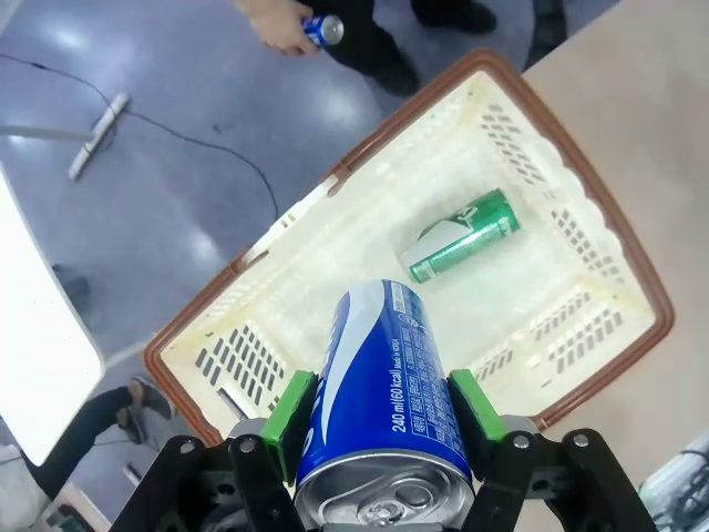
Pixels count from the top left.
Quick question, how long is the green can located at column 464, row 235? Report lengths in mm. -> 129 mm
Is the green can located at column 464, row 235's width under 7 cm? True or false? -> true
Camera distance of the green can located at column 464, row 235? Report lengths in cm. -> 40.4 cm
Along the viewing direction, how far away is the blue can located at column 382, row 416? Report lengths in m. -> 0.101 m
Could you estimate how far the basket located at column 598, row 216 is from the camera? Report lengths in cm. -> 24.4 cm
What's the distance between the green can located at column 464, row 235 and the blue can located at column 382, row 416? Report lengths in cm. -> 33.0 cm
